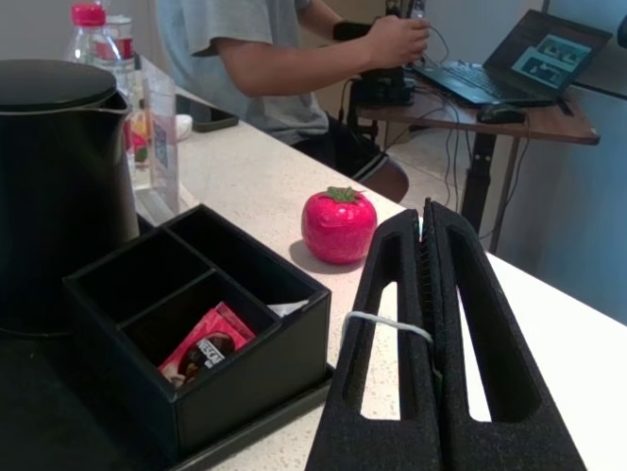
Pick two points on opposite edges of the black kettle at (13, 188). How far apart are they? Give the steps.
Actual size: about 21.1 cm
Opposite edges: (4, 60), (24, 334)
Apparent size = sqrt((24 - 4)^2 + (334 - 60)^2) = 275 px
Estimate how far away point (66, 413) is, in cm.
40.9
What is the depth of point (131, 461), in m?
0.377
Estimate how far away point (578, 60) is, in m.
1.350
